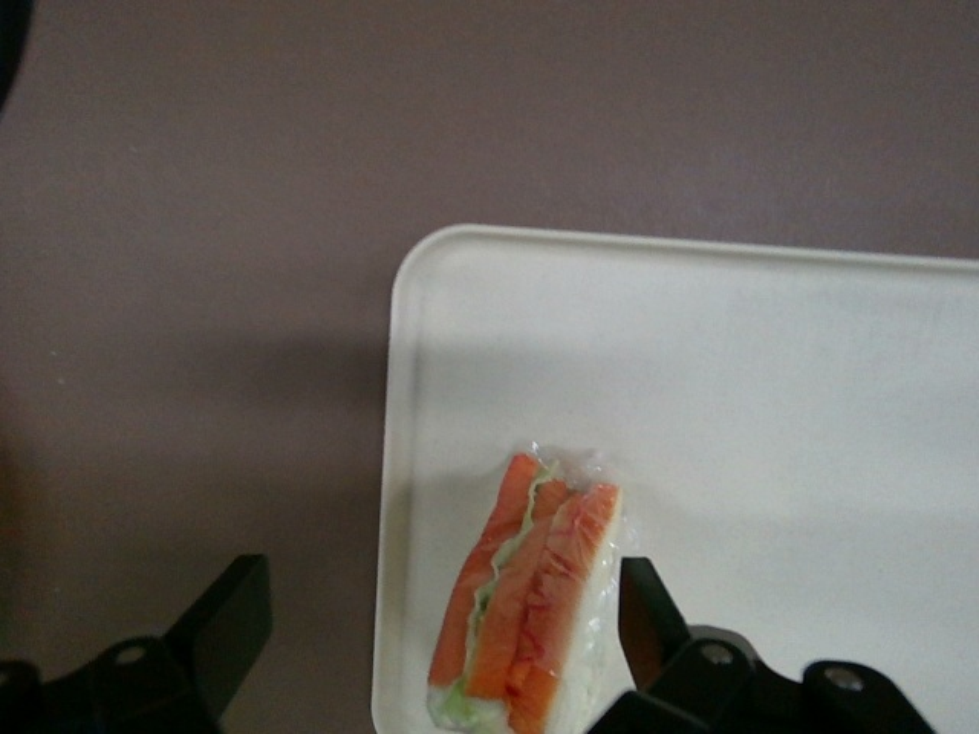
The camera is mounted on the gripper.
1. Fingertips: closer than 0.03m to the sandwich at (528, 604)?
No.
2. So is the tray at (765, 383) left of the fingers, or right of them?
For the tray at (765, 383), it's right.
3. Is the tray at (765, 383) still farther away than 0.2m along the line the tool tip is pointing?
No.
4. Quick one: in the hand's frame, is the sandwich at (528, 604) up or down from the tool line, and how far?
It's 0.031m down in the gripper's frame.
